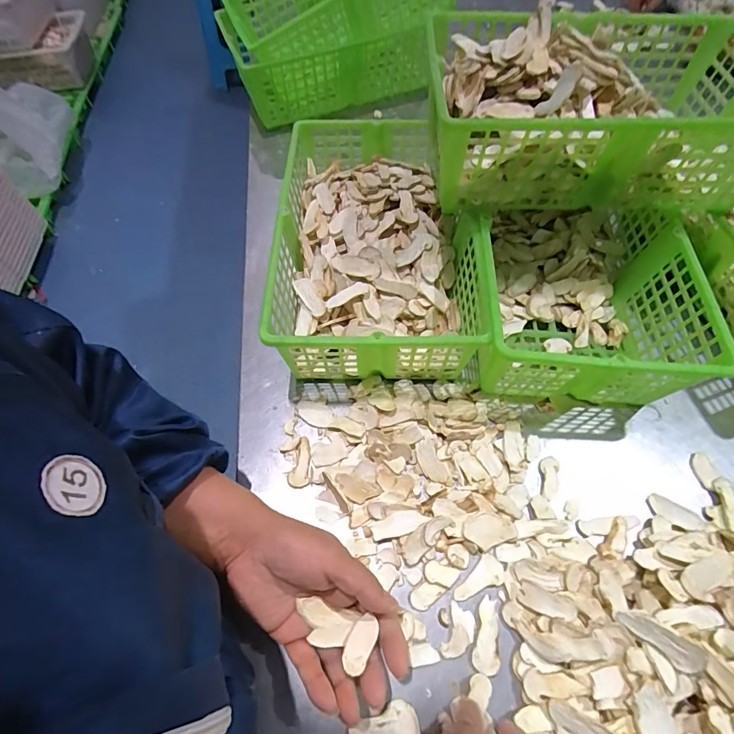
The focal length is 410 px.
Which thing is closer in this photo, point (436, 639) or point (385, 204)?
point (436, 639)

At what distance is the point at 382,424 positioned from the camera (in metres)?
0.429

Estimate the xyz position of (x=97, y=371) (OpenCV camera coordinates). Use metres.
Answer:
(-0.225, 0.004, 0.346)

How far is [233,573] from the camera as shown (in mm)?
312

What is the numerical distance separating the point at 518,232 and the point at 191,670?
1.784 ft

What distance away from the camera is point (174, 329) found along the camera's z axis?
184.9 centimetres

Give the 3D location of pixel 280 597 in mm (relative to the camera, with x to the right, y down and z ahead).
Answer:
(-66, 176, 316)

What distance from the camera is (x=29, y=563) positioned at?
165 mm

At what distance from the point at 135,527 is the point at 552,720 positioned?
1.079 feet

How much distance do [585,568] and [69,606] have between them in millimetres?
365

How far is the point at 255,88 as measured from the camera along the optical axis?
0.662 meters

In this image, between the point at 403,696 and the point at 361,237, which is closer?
the point at 403,696

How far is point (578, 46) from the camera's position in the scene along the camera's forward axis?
0.388m

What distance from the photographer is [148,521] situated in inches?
8.74

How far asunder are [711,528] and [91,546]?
479mm

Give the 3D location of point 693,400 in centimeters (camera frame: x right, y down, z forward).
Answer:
(36.0, 3.7, 45.6)

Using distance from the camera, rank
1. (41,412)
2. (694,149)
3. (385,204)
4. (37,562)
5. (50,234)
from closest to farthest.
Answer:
(37,562) → (41,412) → (694,149) → (385,204) → (50,234)

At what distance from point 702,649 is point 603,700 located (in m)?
0.080

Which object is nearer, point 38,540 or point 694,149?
point 38,540

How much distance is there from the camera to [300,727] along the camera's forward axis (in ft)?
1.054

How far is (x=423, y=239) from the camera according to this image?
0.485 m

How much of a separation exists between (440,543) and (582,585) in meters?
0.120

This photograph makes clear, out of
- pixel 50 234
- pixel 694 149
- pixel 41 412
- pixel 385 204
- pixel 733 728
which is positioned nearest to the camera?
pixel 41 412
